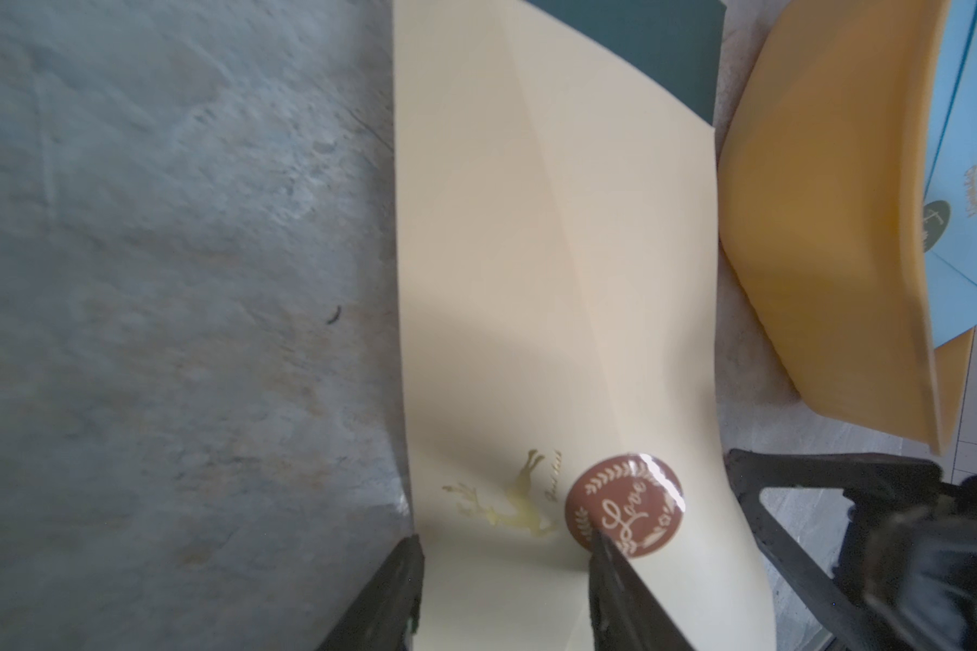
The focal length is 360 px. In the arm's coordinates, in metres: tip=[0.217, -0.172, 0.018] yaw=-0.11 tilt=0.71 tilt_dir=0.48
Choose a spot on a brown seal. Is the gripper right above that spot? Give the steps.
Brown seal: pixel (622, 505)
Going straight down, the gripper lands at: (497, 531)
Error right in the image ~ 0.030 m
Error up in the image ~ 0.004 m
Image right, in the arm's axes = (cos(yaw), sin(yaw)) = (cos(-0.11), sin(-0.11)) = (0.994, -0.110)
Image up, in the arm's axes = (-sin(yaw), cos(yaw)) = (0.110, 0.994)
Move = error right * image right + error up * image up = 0.030 * (0.994, -0.110) + 0.004 * (0.110, 0.994) = (0.030, 0.001) m
Target = tip + move = (0.217, -0.172) + (0.030, 0.001) = (0.247, -0.171) m
Length of the move = sqrt(0.030**2 + 0.001**2) = 0.030 m
Lined up (within 0.02 m)? 0.030 >= 0.02, so no
